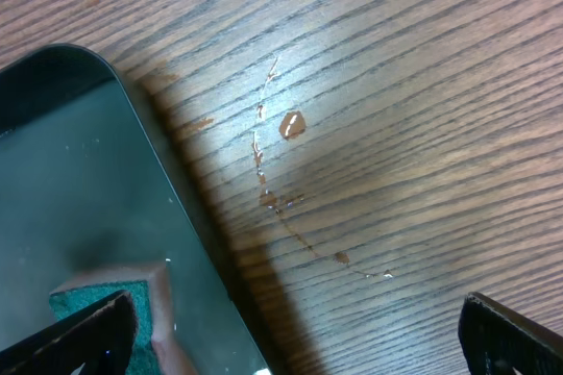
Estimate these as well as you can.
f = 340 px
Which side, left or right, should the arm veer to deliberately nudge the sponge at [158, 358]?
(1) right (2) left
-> 2
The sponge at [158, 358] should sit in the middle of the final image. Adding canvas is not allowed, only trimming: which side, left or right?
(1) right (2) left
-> 1
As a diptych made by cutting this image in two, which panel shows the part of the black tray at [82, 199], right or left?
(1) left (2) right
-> 1
